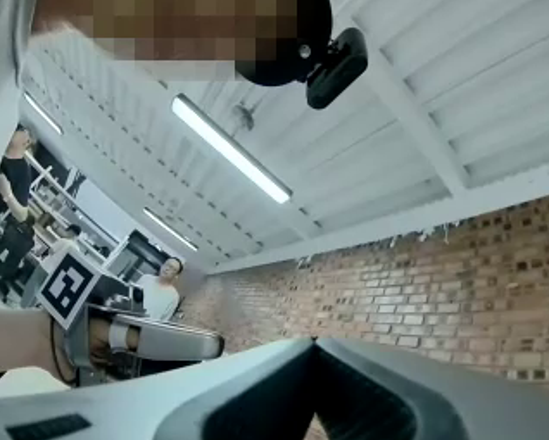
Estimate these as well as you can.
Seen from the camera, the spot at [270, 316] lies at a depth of 2.38 m.
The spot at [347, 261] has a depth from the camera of 1.95 m.
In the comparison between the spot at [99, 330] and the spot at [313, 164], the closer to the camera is the spot at [99, 330].
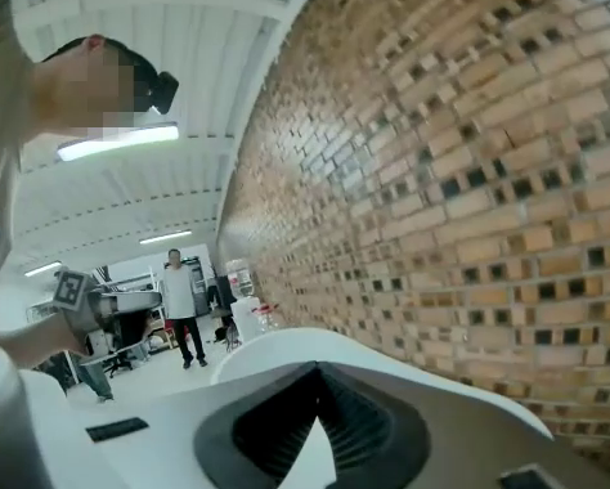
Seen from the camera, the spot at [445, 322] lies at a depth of 0.49 m.
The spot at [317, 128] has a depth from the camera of 0.87 m.
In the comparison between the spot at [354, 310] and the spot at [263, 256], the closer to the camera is the spot at [354, 310].
